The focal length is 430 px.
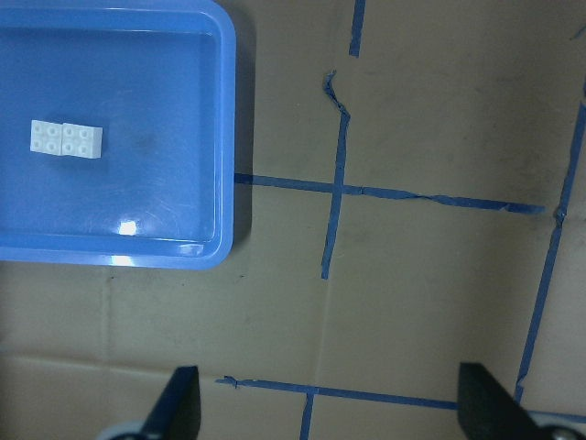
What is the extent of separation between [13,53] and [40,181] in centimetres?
13.4

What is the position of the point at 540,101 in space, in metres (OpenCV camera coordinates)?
(0.247, -0.119, 0.426)

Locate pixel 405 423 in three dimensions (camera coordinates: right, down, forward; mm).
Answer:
(130, 239, 500)

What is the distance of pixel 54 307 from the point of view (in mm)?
492

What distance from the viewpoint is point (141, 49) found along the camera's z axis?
1.421ft

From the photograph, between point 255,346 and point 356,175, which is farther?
point 255,346

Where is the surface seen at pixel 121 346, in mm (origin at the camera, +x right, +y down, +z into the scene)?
(-203, 148, 498)

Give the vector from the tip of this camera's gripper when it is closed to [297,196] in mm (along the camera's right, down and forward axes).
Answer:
(-9, -83, 295)

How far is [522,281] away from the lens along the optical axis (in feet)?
1.52

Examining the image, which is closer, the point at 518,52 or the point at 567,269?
the point at 518,52

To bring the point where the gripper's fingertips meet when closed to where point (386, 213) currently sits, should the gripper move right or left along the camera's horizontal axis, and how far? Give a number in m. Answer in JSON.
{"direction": "right", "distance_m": 0.086}

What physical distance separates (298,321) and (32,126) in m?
0.35

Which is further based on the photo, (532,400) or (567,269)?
(532,400)

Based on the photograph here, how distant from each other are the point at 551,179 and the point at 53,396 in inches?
24.37

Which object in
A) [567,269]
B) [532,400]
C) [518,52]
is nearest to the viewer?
[518,52]

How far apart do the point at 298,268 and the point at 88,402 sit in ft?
1.01

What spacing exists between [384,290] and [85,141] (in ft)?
1.15

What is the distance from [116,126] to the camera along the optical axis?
450 millimetres

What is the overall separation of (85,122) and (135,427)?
363 mm

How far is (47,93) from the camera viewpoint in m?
0.45

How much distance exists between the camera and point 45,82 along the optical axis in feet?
1.46

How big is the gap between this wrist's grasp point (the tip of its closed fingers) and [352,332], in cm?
33.3

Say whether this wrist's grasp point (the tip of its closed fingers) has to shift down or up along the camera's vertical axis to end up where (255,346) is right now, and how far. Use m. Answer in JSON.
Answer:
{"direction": "down", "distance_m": 0.088}

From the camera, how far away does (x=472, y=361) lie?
1.582ft

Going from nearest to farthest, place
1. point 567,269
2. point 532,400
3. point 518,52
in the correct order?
point 518,52, point 567,269, point 532,400

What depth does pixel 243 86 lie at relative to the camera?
436mm

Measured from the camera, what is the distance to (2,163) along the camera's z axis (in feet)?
1.52
